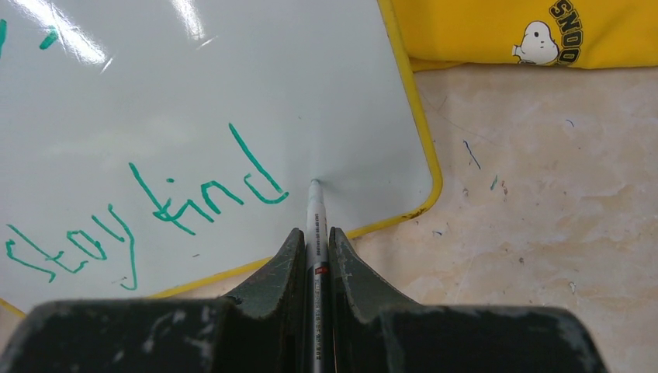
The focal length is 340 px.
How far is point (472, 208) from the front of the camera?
0.231m

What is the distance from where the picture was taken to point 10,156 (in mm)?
190

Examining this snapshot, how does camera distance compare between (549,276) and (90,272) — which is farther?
(90,272)

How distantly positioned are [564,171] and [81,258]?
33.9 centimetres

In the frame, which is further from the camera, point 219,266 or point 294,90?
point 219,266

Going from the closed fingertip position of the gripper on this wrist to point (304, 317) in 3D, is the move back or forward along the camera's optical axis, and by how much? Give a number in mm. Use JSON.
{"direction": "back", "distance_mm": 51}

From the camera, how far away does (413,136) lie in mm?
181

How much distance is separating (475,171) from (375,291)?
0.186m

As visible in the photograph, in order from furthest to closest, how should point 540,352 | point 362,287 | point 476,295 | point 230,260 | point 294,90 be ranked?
point 230,260
point 476,295
point 294,90
point 362,287
point 540,352

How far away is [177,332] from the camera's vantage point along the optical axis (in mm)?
31

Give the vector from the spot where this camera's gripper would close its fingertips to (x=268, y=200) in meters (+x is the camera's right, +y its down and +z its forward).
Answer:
(-0.034, -0.013, 0.059)

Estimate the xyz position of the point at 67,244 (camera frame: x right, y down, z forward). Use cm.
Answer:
(-18.2, 3.9, 23.0)

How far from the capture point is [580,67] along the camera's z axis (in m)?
0.223

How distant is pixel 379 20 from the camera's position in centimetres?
14.9

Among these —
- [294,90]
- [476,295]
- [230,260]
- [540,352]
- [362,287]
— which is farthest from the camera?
[230,260]

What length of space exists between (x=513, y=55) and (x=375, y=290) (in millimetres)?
216

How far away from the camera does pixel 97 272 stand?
24.6 centimetres

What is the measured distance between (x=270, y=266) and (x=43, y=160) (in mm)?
179

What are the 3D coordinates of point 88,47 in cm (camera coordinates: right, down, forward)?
(-11.4, -6.6, 15.7)

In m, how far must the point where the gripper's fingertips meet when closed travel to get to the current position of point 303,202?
0.062

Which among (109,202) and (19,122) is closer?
(19,122)

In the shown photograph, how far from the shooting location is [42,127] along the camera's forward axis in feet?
0.589

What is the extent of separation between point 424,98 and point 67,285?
0.312m

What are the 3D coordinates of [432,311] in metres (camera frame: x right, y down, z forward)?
(0.010, 0.012, 0.032)

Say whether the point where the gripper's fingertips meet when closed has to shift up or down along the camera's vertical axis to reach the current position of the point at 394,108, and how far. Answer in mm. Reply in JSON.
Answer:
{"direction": "up", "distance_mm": 61}

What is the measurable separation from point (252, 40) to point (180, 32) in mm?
33

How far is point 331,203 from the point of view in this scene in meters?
0.209
